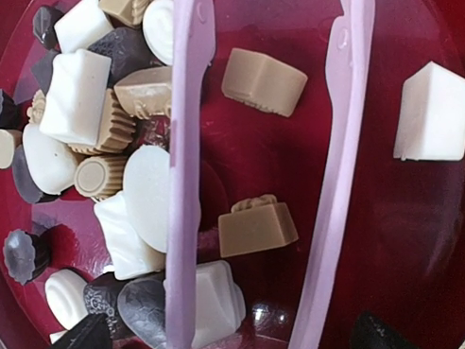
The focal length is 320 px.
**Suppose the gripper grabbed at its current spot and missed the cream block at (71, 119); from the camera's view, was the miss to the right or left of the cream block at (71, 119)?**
right

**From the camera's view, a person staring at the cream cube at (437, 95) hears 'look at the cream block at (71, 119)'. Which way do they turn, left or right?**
left

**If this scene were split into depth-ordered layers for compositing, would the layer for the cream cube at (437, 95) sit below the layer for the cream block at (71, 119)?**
no

